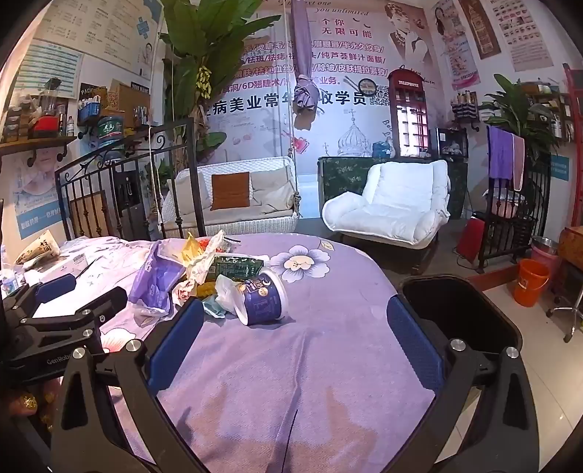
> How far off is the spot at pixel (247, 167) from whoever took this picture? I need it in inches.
79.0 inches
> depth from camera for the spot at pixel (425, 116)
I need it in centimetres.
232.5 centimetres
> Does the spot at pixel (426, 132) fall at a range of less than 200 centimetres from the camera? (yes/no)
no
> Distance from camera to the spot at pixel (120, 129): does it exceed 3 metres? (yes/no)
no
